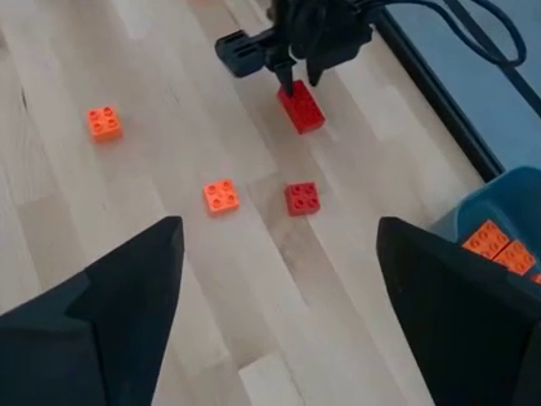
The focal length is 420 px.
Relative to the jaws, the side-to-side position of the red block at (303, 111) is 66 mm to the right.
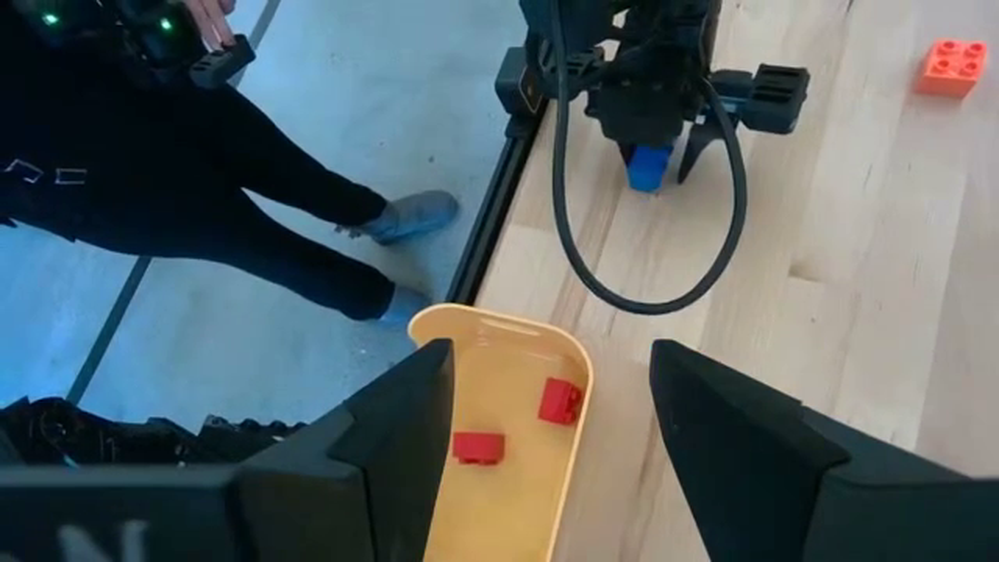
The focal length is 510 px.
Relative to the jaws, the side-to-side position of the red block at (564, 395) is 39 mm to the right.
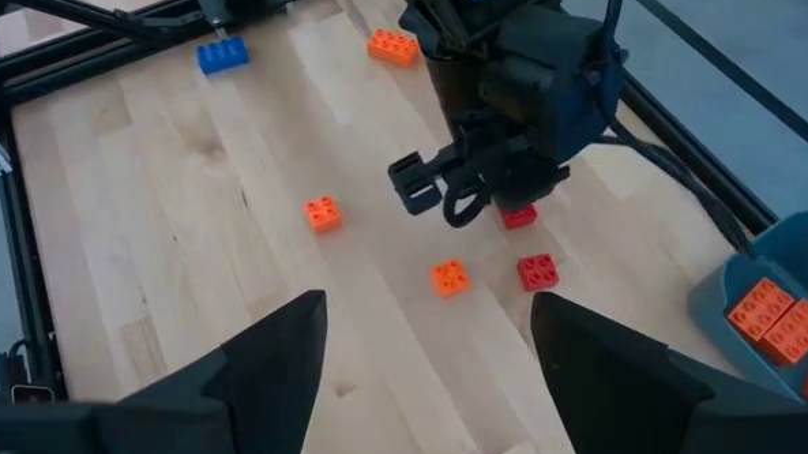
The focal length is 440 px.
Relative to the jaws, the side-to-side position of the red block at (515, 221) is 123 mm to the right.
